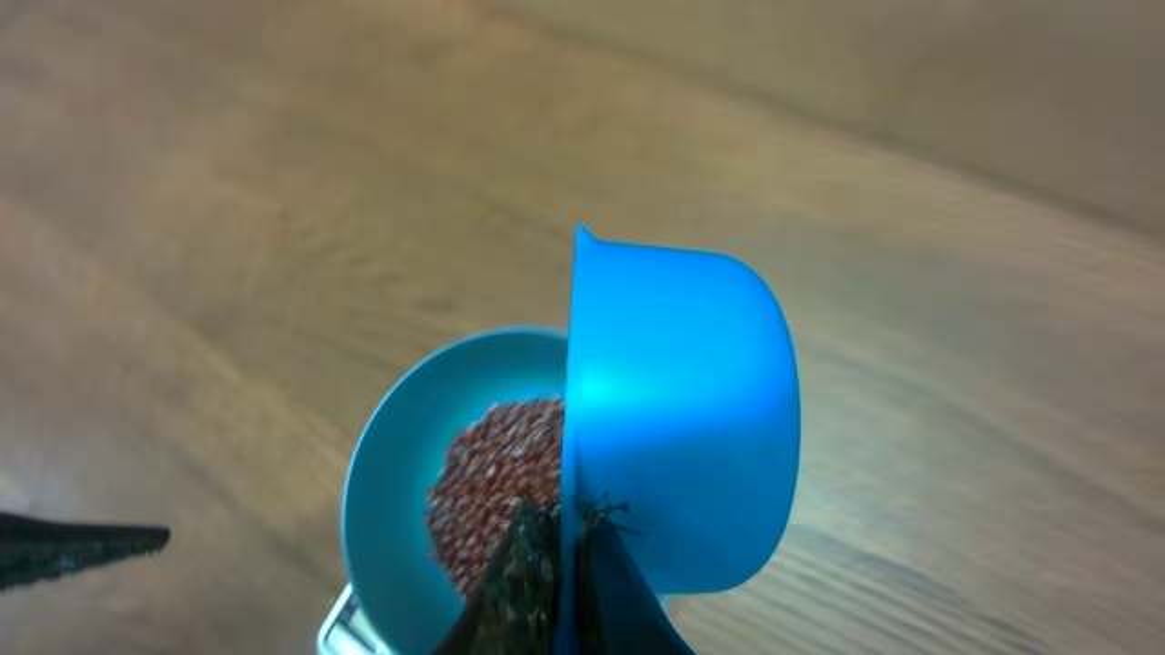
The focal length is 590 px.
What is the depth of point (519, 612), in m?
0.061
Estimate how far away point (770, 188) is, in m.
0.422
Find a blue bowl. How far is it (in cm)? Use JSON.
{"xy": [499, 366], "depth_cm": 32.9}
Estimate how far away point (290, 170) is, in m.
0.507
